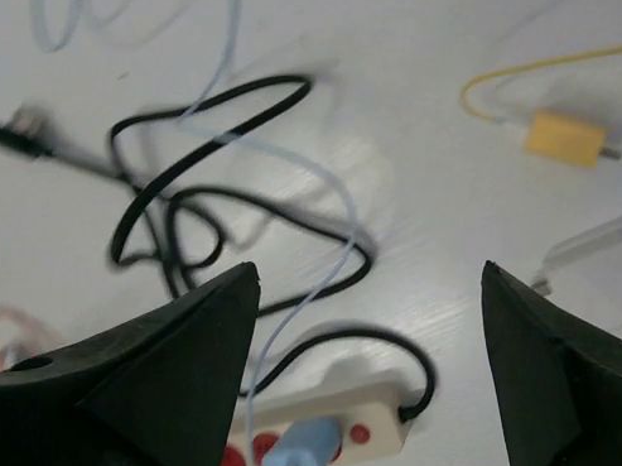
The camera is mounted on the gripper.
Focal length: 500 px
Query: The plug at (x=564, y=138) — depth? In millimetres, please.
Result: About 296 millimetres
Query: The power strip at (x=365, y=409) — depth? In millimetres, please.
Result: About 373 millimetres
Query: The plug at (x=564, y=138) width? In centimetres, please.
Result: About 2.6 centimetres
